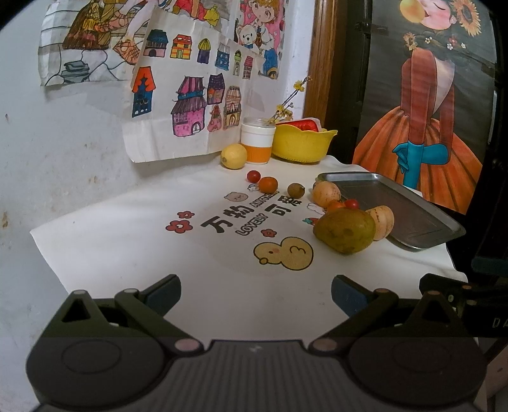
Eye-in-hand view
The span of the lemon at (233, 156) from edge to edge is 5.6 centimeters.
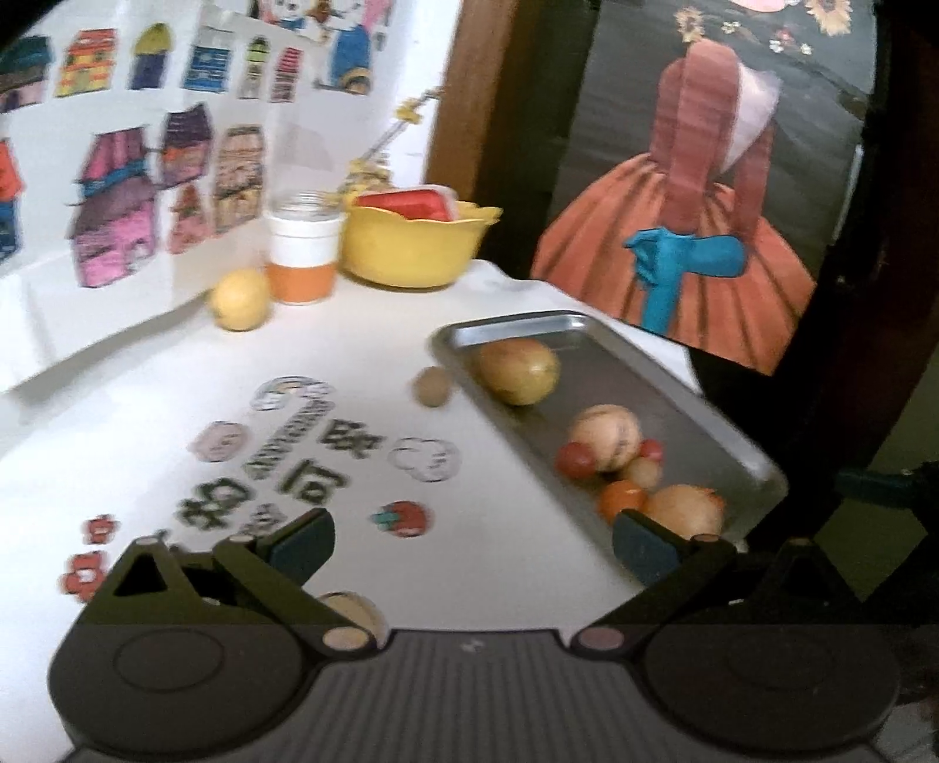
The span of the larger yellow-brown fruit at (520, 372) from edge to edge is 6.0 centimeters.
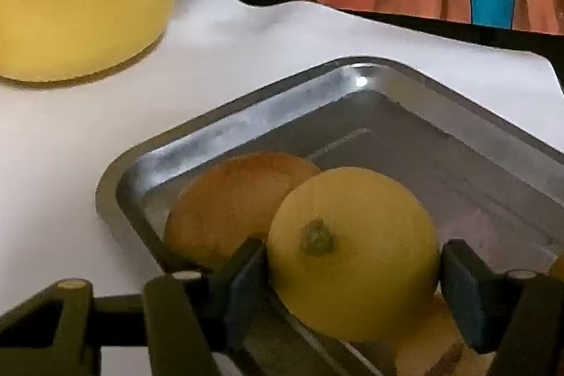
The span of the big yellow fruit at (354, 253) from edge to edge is 5.0 centimeters.
